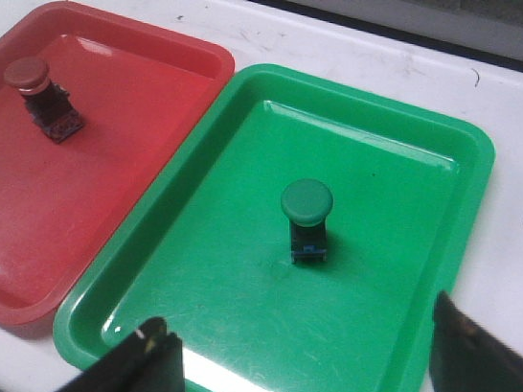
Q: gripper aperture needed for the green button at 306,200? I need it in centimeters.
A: ~3.6 centimeters
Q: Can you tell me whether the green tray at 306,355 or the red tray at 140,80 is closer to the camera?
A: The green tray
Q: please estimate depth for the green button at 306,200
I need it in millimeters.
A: ~336 millimeters
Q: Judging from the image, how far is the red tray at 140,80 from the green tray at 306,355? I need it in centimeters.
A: ~34.3 centimeters
